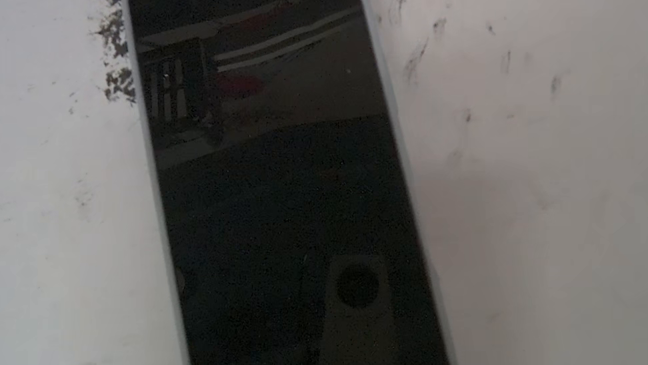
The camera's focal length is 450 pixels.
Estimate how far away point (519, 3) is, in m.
0.145
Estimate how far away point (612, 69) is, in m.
0.141
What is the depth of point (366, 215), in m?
0.128
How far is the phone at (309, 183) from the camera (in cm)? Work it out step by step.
Real size ≈ 7.3 cm
Edges: (160, 217), (402, 162)
Apparent size = √((402 − 160)² + (217 − 162)²) = 248 px
Depth = focal length × real size / apparent size = 450 × 7.3 / 248 = 13.2 cm
